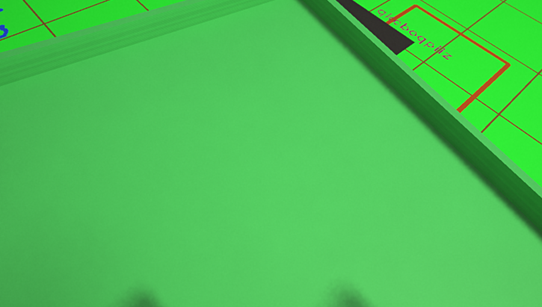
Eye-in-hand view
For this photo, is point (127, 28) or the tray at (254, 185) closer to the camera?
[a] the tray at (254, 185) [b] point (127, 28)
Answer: a
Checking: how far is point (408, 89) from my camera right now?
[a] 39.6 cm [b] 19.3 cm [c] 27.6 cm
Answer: b
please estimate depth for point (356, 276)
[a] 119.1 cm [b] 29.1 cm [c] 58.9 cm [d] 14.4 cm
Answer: d
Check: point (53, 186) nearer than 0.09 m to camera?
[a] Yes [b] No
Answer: b
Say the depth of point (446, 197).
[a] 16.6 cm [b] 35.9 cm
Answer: a
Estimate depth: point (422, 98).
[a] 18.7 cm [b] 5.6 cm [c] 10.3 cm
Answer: a
